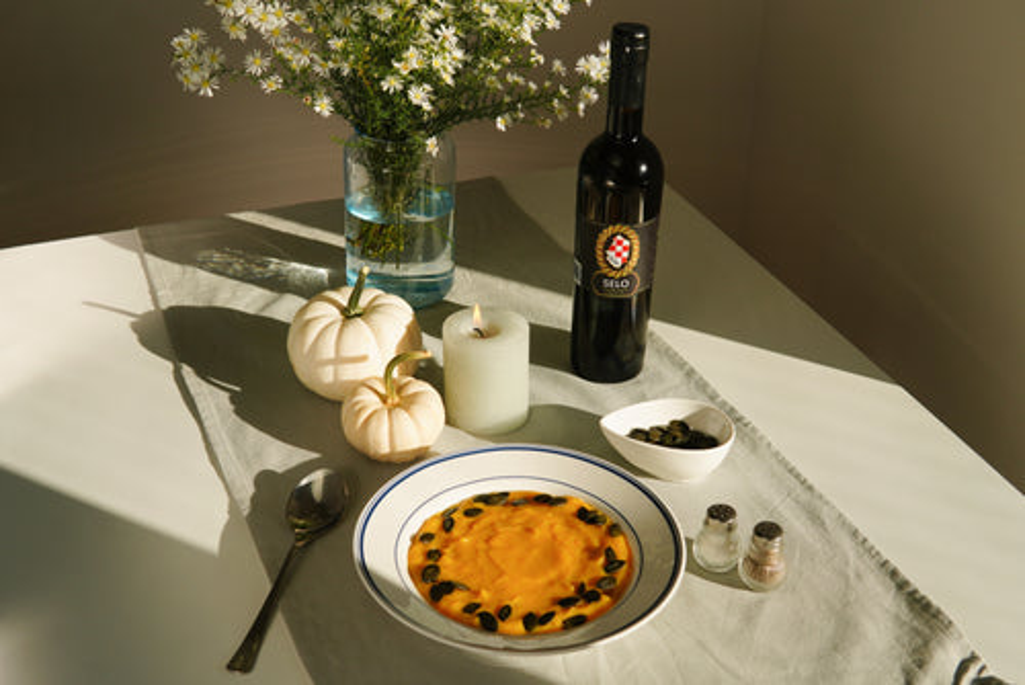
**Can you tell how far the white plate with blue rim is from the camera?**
1146 millimeters

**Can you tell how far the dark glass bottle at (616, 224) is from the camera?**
1183 millimeters

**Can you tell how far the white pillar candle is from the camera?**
1190 millimeters

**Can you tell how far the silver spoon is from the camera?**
1120 millimeters

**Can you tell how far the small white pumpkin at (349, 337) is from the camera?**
1217 millimeters

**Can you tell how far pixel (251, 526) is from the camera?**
1130 millimeters

